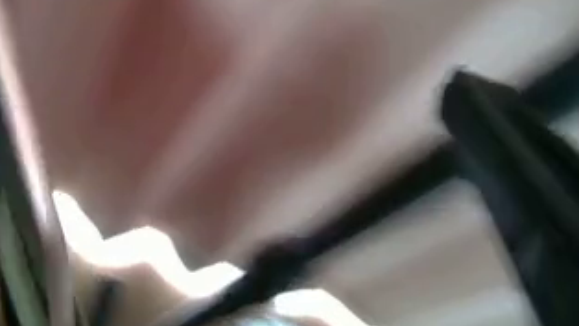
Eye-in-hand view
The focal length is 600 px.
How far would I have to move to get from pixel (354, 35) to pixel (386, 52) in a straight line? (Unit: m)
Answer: 0.034 metres.
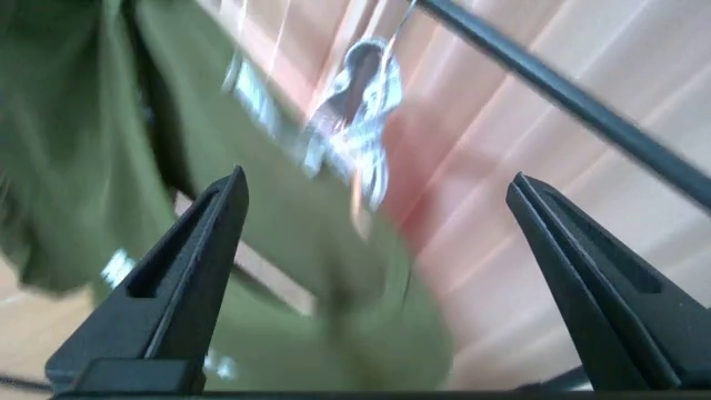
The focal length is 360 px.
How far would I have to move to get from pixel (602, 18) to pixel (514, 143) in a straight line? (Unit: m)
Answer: 0.183 metres.
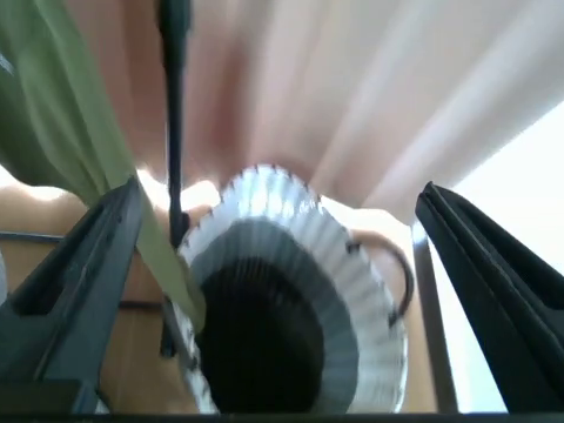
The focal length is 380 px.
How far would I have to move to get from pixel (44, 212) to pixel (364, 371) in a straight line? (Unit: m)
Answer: 0.826 metres.
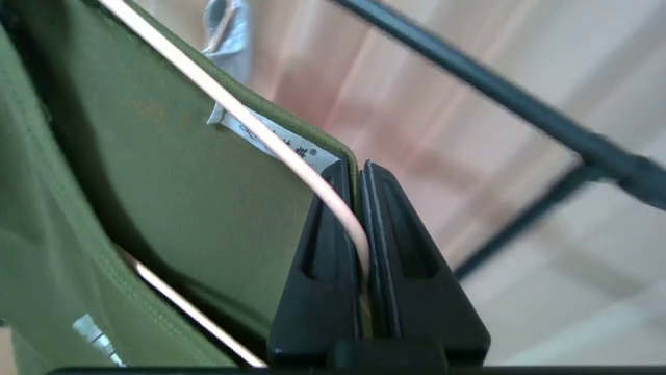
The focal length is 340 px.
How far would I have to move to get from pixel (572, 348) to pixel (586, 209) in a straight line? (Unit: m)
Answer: 0.375 metres.
